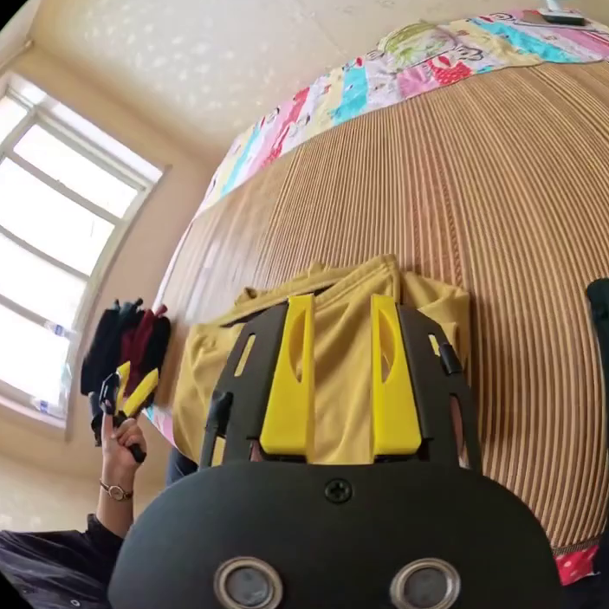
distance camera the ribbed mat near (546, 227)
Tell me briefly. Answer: Around 0.178 metres.
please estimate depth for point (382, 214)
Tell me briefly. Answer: Roughly 0.358 metres from the viewpoint.
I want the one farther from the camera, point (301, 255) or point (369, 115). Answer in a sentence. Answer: I think point (369, 115).
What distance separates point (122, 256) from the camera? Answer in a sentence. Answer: That's 1.318 metres.
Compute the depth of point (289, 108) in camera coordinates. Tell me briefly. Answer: Approximately 1.038 metres.
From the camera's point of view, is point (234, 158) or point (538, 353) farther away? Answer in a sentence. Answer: Point (234, 158) lies farther out.
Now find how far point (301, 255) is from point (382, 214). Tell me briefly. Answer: About 0.164 metres apart.
